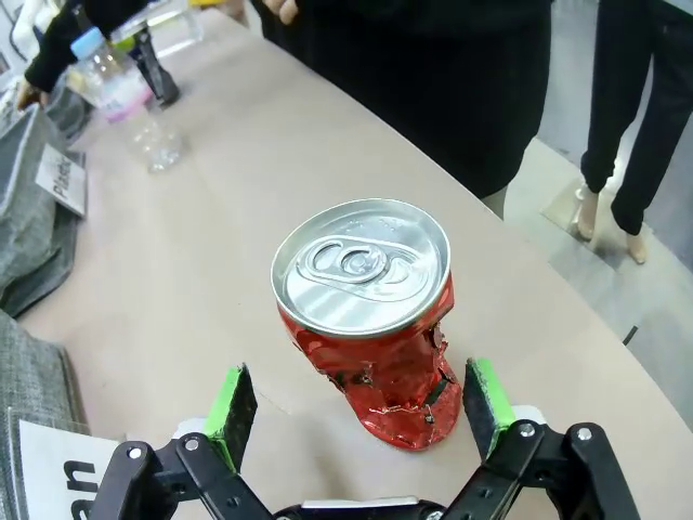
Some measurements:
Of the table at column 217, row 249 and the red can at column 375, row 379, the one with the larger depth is the table.
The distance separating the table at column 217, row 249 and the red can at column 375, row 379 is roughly 21.4cm.
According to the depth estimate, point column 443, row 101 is 39.5cm from the camera.
